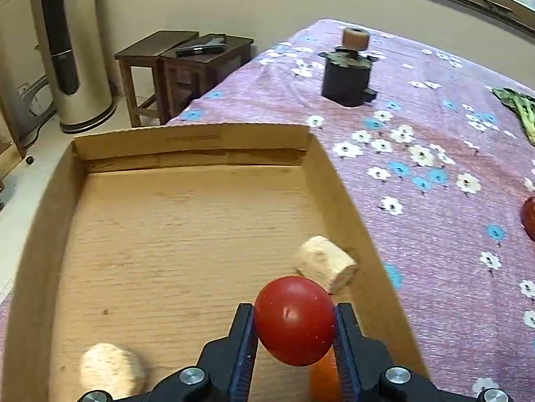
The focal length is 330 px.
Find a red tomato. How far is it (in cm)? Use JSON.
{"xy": [293, 310], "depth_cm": 10.5}
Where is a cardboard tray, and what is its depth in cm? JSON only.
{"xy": [156, 230], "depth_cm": 21.6}
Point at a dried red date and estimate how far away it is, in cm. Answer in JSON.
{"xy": [534, 211], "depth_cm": 25.9}
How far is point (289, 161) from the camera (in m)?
0.286
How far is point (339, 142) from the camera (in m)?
0.326
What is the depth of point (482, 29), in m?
0.979
